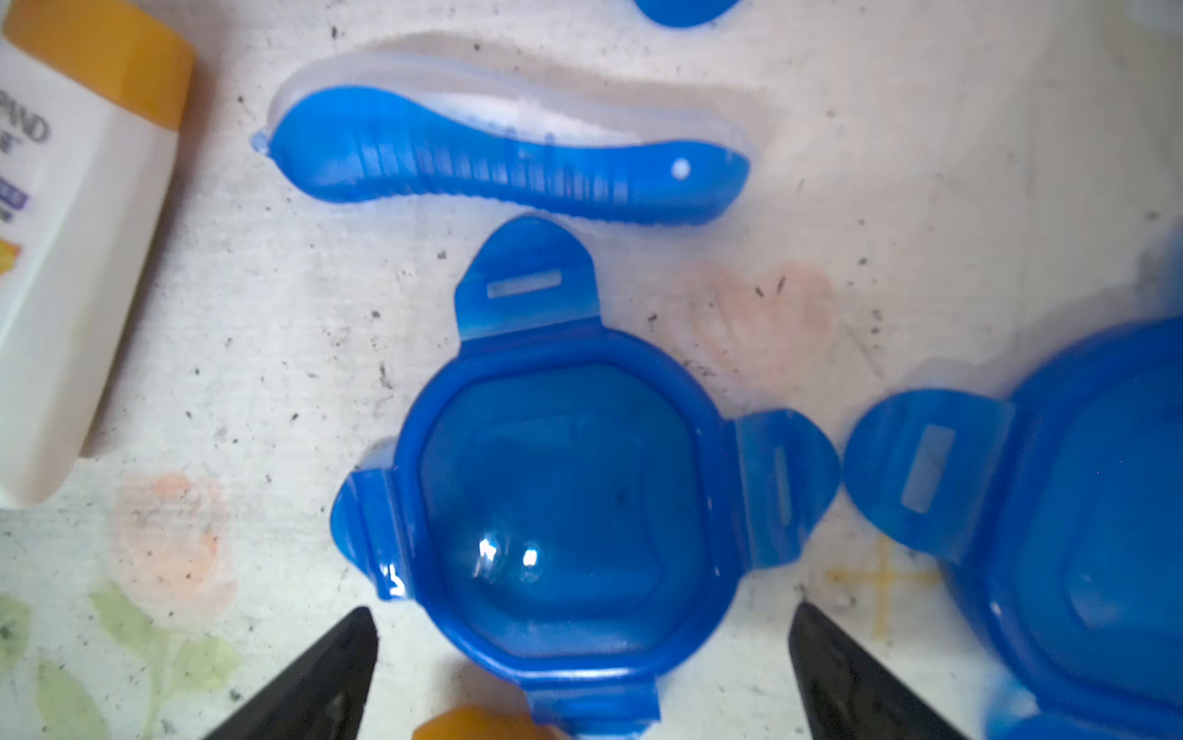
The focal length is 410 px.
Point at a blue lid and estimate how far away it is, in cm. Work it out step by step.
Position in the image: (569, 507)
Endpoints: (432, 381), (725, 610)
Size in the image = sqrt((725 - 432)^2 + (610 - 381)^2) = 372 px
Physical size: about 8.9 cm
Distance from the camera = focal length * physical size / size in the image = 410 * 8.9 / 372 = 9.8 cm
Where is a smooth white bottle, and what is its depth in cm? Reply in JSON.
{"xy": [96, 65], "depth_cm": 9.0}
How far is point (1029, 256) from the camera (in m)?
0.09
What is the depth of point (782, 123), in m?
0.09
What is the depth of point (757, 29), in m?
0.09
